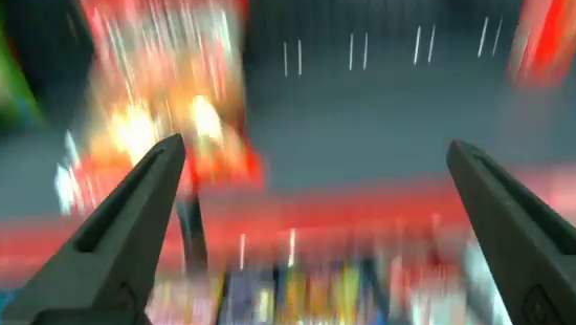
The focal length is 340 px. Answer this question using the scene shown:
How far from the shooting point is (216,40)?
1.151 ft

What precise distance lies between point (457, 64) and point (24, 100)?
59.5 cm

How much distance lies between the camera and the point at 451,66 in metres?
0.451

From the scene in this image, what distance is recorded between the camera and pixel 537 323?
77mm

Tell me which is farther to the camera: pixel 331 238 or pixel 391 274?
pixel 391 274

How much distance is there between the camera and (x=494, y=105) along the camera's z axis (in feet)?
1.174

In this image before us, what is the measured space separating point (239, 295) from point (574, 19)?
0.645 meters

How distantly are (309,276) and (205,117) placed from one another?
1.406ft

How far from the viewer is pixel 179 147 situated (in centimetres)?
12.5

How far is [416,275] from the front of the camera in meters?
0.617

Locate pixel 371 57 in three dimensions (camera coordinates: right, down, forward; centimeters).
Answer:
(12.5, -15.7, 50.9)

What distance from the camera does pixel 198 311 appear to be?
63.3cm

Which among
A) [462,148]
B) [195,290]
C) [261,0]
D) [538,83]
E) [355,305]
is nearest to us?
[462,148]

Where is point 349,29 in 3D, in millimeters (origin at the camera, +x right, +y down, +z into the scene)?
(91, -195, 504)

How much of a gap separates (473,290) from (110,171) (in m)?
0.615

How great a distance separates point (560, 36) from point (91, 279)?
51.2 centimetres

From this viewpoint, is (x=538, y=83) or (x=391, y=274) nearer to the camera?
(x=538, y=83)

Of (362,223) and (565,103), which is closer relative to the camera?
(362,223)

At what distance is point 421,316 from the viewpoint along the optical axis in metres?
0.565

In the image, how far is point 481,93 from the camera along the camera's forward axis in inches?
14.97

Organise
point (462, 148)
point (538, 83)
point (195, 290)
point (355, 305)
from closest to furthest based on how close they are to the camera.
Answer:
point (462, 148) → point (538, 83) → point (355, 305) → point (195, 290)

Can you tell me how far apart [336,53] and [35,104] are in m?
0.435

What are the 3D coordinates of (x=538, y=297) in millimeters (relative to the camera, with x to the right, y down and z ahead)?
(58, 31, 77)
